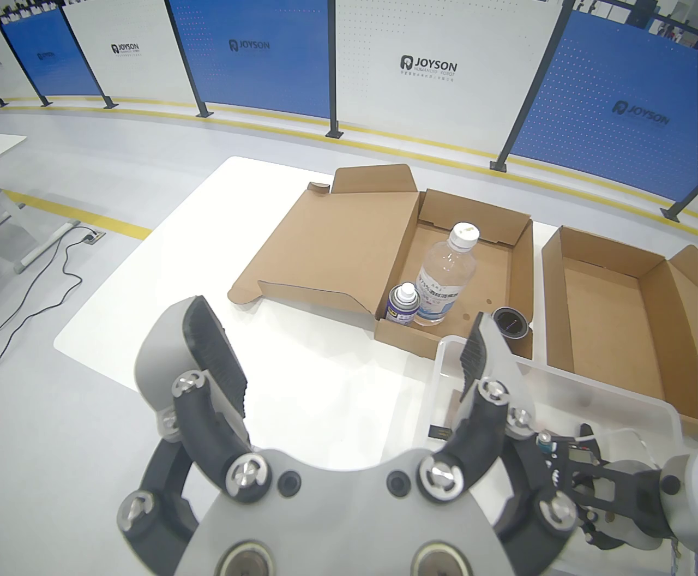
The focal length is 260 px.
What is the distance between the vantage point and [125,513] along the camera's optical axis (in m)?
0.061

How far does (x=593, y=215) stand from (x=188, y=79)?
3791 mm

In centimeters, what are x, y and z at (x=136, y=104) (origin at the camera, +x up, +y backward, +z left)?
(227.9, -284.2, 243.7)

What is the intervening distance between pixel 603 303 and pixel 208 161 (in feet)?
8.534

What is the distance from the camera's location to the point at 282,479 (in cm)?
6.0

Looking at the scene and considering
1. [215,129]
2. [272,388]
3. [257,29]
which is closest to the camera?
[272,388]

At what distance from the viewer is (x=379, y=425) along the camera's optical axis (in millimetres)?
355

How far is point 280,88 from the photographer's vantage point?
2.266 meters

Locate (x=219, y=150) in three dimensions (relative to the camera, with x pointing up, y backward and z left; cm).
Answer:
(131.0, -224.0, 109.6)

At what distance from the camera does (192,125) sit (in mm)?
2514

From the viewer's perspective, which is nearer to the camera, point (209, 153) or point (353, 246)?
point (353, 246)

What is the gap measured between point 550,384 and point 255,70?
119.14 inches

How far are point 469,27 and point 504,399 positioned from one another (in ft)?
7.966

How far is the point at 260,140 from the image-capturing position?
2325 millimetres

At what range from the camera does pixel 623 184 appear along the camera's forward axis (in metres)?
1.884

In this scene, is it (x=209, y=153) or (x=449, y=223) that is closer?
(x=449, y=223)

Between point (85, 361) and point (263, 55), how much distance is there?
274.7 centimetres

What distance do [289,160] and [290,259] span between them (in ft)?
6.588

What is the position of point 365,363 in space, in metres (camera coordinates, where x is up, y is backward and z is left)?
(-0.099, -0.400, -0.033)

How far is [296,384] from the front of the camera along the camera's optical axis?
1.258 feet

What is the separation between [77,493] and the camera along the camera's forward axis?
2.860 ft

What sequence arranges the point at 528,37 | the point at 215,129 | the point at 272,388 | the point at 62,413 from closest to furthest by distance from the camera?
the point at 272,388 → the point at 62,413 → the point at 528,37 → the point at 215,129

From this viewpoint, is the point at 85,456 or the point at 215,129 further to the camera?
the point at 215,129
